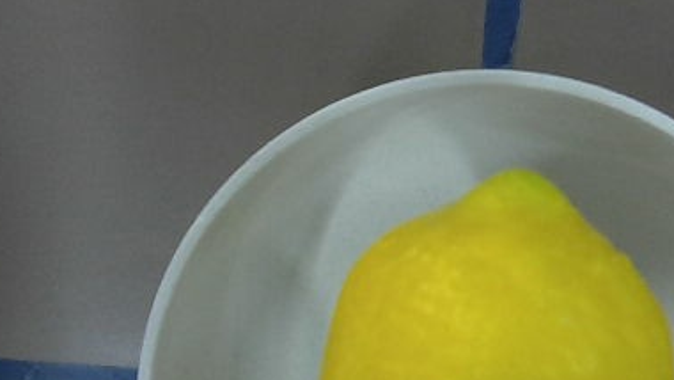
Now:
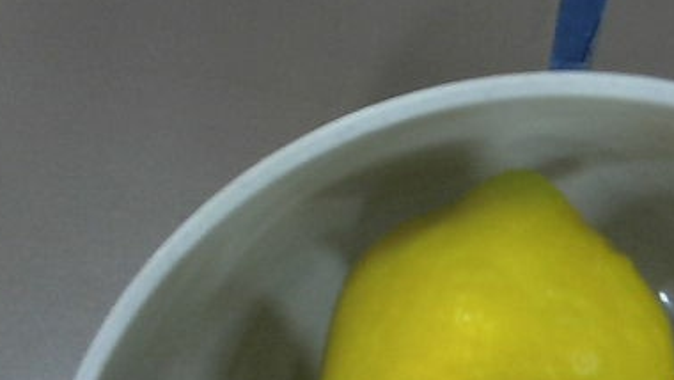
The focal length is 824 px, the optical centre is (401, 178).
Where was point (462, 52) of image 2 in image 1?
[414, 64]
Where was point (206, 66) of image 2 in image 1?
[225, 90]
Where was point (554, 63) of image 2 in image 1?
[484, 66]
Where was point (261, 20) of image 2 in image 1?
[263, 52]
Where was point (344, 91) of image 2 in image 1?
[329, 100]
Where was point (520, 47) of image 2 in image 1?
[458, 56]
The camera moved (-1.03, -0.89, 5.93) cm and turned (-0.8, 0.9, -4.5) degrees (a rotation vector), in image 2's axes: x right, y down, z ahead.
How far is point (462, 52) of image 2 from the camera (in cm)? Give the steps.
Same point in image 1: (414, 64)
Lens distortion: small
Without the rotation = (414, 64) rotated by (0.8, -0.9, 4.5) degrees = (410, 53)
Shift in x = 410 - 462 = -52 px
Pixels from centre = 410 - 401 = 9 px
Depth = (focal length · move right - pixels from centre · move ahead) / shift = (824 · (-1.03) - 9 · 5.93) / (-52) = (-848.72 - 53.37) / (-52) = -902.09 / (-52) = 17.3 cm
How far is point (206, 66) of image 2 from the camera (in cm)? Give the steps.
Same point in image 1: (225, 90)
Lens distortion: small
Without the rotation = (225, 90) rotated by (0.8, -0.9, 4.5) degrees = (219, 64)
Shift in x = 219 - 206 = 13 px
Pixels from centre = 219 - 401 = -182 px
Depth = (focal length · move right - pixels from centre · move ahead) / shift = (824 · (-1.03) - (-182) · 5.93) / 13 = (-848.72 - (-1079.26)) / 13 = 230.54 / 13 = 17.7 cm
